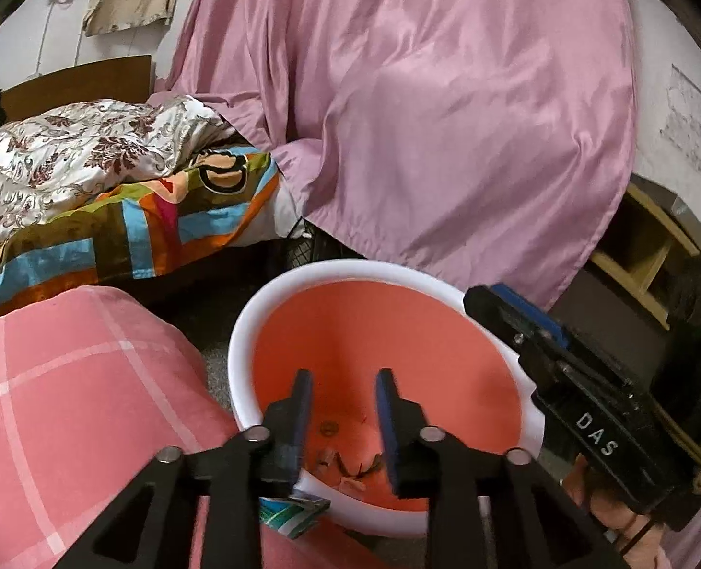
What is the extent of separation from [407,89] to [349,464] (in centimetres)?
63.7

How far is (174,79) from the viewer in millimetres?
1213

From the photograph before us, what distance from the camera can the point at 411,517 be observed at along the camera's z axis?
12.6cm

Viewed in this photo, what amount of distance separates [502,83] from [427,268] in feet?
1.24

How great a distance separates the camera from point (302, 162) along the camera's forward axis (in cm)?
61.8

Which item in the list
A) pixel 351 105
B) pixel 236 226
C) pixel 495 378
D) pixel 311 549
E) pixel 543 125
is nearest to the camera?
pixel 311 549

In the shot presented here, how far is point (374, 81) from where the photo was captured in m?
0.45

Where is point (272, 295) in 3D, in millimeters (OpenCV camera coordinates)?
(-70, 10, 258)

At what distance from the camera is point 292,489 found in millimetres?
64

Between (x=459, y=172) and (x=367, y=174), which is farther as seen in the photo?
(x=367, y=174)

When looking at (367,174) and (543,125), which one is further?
(367,174)

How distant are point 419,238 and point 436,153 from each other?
0.524 ft

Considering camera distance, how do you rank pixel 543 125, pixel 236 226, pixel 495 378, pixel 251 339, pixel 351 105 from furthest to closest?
pixel 236 226 → pixel 351 105 → pixel 543 125 → pixel 495 378 → pixel 251 339

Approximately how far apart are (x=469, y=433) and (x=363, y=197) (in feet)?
1.50

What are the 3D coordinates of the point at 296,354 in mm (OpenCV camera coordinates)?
(-57, 74, 302)

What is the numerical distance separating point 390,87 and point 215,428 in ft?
1.81

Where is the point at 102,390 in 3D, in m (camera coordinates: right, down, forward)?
(-0.148, 0.061, 0.120)

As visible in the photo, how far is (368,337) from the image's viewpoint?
0.37m

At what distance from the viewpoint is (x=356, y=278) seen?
33.0cm

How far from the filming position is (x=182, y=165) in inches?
26.88

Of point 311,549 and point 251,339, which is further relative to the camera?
point 251,339

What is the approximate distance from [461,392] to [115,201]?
663mm

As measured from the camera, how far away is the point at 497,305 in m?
0.13
